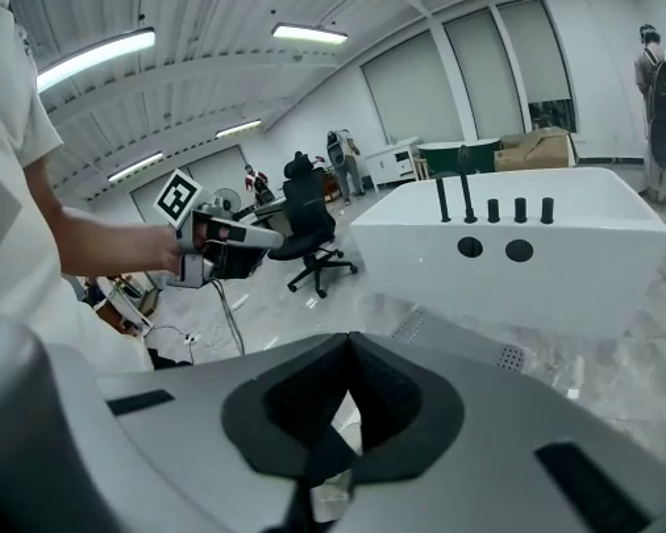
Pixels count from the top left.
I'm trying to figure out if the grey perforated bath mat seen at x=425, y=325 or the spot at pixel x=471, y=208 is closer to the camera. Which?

the spot at pixel x=471, y=208

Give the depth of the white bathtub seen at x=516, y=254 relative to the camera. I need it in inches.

23.2 inches

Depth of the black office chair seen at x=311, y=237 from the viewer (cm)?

152.0 centimeters

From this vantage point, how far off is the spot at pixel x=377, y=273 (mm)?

1286 millimeters

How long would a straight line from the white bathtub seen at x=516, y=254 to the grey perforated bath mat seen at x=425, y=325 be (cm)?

60.9 centimeters

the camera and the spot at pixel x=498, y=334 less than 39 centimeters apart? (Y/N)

N

